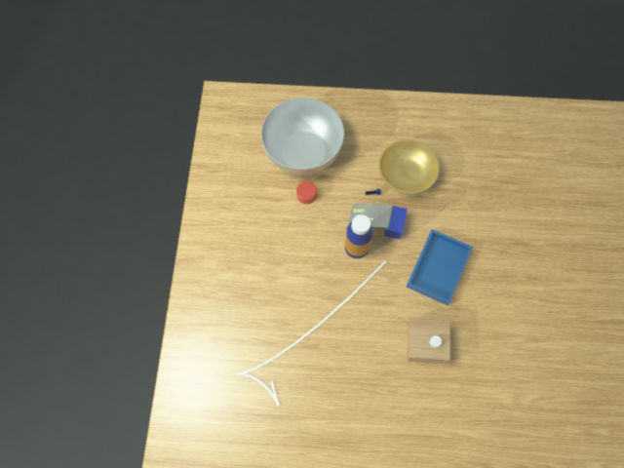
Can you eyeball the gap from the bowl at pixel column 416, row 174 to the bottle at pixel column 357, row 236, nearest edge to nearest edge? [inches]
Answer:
approximately 3.9 in
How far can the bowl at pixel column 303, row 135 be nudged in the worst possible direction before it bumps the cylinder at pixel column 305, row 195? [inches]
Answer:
approximately 0.4 in
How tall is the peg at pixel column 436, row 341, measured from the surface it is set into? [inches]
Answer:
approximately 0.4 in
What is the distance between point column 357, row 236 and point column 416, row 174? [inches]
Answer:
approximately 8.7 in
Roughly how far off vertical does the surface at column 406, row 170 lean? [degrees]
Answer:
approximately 90 deg
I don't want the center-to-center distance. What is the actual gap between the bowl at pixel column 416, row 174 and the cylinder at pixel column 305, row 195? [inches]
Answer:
approximately 4.7 in
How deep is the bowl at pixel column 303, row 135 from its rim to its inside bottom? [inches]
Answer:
approximately 2.6 in
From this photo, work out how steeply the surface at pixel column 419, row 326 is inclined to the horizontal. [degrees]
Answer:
approximately 0 deg
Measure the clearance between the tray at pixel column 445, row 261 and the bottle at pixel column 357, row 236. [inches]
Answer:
approximately 3.4 in
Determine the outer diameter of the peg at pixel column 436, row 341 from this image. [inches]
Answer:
approximately 0.7 in
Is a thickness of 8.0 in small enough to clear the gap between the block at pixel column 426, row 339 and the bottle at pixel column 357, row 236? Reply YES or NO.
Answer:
NO
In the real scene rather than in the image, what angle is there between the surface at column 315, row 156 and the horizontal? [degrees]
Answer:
approximately 0 deg
